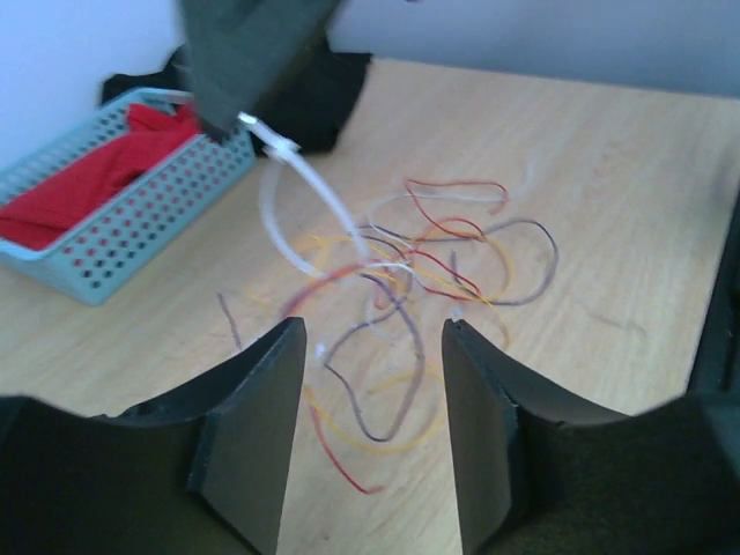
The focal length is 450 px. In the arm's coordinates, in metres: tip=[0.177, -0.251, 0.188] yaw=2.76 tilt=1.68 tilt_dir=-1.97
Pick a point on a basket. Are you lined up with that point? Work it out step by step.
Basket: at (90, 260)
Where the gripper would land if lowered vertically: (407, 520)
Gap right in the picture ≈ -0.285 m
Gap up in the picture ≈ 0.225 m
Picture right, in the arm's axes = (cos(yaw), sin(yaw)) = (cos(2.76), sin(2.76)) = (-0.928, 0.372)
Picture up, in the arm's axes = (-sin(yaw), cos(yaw)) = (-0.372, -0.928)
Move = gap right * picture right + gap up * picture up = -0.285 * (-0.928, 0.372) + 0.225 * (-0.372, -0.928) = (0.181, -0.315) m
Target = tip + move = (0.177, -0.251) + (0.181, -0.315) = (0.358, -0.566) m
Length of the move = sqrt(0.181^2 + (-0.315)^2) = 0.363 m
Lined up (within 0.02 m)? 0.363 >= 0.02, so no
